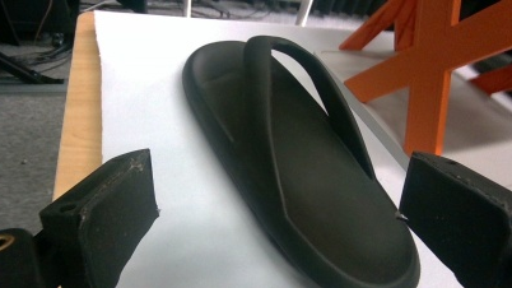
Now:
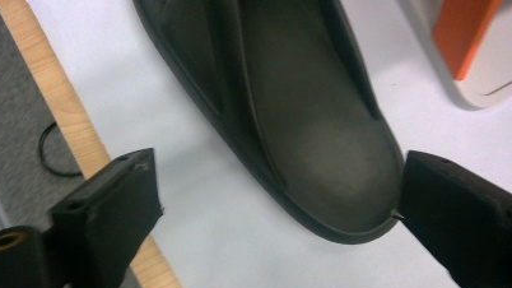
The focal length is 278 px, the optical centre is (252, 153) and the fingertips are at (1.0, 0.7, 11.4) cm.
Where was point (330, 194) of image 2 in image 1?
[340, 239]
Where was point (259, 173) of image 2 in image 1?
[266, 208]
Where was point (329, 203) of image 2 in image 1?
[338, 248]
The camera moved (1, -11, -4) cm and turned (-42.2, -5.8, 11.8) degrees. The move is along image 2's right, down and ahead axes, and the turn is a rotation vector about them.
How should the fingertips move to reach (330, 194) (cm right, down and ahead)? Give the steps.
Same point in image 1: (340, 239)
Lens distortion: small
Corrected for the turn = (340, 239) rotated by (42.2, 5.8, -11.8) degrees = (376, -3)
Shift in y = -3 - 194 = -197 px
Pixels from centre = -3 - 153 = -156 px
Depth = (focal length × move down - pixels from centre × move ahead) / shift = (278 × (-11) - (-156) × (-4)) / (-197) = (-3058 - 624) / (-197) = -3682 / (-197) = 18.7 cm
Right of the camera = (x - centre x) × depth / focal length = (330 - 252) × 18.7 / 278 = 5.2 cm
Down from the camera = (y - centre y) × depth / focal length = (194 - 153) × 18.7 / 278 = 2.8 cm
Offset = (right, down, depth) - fingertips = (5.2, 2.8, 18.7) - (1.0, 0.7, 11.4) = (4.2, 2.1, 7.3) cm
Would closing now pinch that exact spot? no
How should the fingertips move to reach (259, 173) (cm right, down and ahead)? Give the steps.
Same point in image 1: (266, 208)
Lens distortion: small
Corrected for the turn = (266, 208) rotated by (42.2, 5.8, -11.8) degrees = (288, -22)
Shift in y = -22 - 173 = -195 px
Pixels from centre = -22 - 153 = -175 px
Depth = (focal length × move down - pixels from centre × move ahead) / shift = (278 × (-11) - (-175) × (-4)) / (-195) = (-3058 - 700) / (-195) = -3758 / (-195) = 19.3 cm
Right of the camera = (x - centre x) × depth / focal length = (259 - 252) × 19.3 / 278 = 0.5 cm
Down from the camera = (y - centre y) × depth / focal length = (173 - 153) × 19.3 / 278 = 1.4 cm
Offset = (right, down, depth) - fingertips = (0.5, 1.4, 19.3) - (1.0, 0.7, 11.4) = (-0.5, 0.7, 7.9) cm
Would closing now pinch that exact spot? no
